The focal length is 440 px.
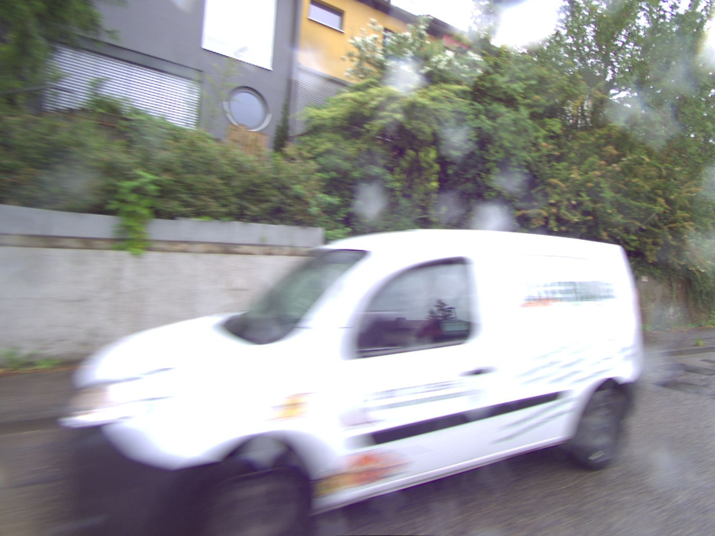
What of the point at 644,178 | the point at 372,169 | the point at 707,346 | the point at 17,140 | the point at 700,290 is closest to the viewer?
the point at 17,140

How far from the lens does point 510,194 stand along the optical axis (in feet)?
29.8

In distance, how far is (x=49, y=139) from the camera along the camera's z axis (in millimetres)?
6321

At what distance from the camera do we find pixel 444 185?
9036 mm

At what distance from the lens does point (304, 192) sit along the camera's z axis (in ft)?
25.3

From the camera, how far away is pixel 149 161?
747cm

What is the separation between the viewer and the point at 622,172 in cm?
1012

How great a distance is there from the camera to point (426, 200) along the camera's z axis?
317 inches

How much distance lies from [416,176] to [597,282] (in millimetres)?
5838

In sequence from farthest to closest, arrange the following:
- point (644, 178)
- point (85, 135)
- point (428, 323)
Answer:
point (644, 178)
point (85, 135)
point (428, 323)

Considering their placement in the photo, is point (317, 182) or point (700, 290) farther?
point (700, 290)

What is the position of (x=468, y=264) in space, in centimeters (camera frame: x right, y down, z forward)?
(75, -2, 291)

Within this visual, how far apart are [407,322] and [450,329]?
0.25 meters

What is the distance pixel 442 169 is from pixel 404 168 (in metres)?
1.27

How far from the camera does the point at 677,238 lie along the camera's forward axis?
37.3ft

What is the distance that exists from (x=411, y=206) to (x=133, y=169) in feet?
15.0

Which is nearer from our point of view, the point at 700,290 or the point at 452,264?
the point at 452,264

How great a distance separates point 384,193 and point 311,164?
58.0 inches

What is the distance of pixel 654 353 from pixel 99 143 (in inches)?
314

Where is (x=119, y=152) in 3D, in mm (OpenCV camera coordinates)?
(-3443, -1609, 6673)

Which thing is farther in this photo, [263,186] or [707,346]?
[707,346]

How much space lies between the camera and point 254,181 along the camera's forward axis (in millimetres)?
7463

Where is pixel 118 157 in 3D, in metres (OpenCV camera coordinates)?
(-3.39, -1.52, 6.54)
